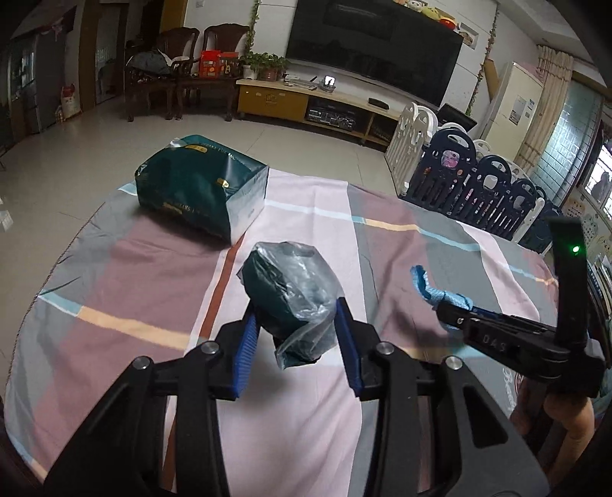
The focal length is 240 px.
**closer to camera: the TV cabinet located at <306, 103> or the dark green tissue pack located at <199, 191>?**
dark green tissue pack

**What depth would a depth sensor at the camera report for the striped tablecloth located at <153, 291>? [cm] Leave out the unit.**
19.8

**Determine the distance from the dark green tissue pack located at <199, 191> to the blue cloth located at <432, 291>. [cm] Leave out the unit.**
25.7

